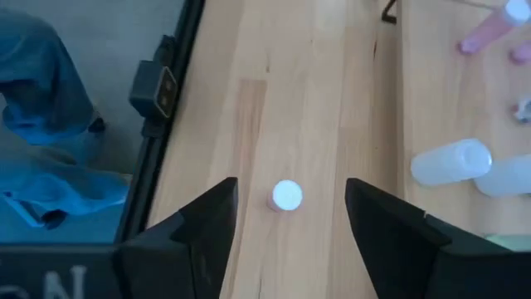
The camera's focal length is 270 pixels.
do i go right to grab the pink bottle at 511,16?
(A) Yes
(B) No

(A)

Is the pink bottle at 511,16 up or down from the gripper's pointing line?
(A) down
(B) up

(B)

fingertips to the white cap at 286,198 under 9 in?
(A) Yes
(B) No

(A)

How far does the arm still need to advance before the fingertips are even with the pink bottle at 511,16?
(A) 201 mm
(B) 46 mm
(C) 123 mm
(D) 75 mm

(A)

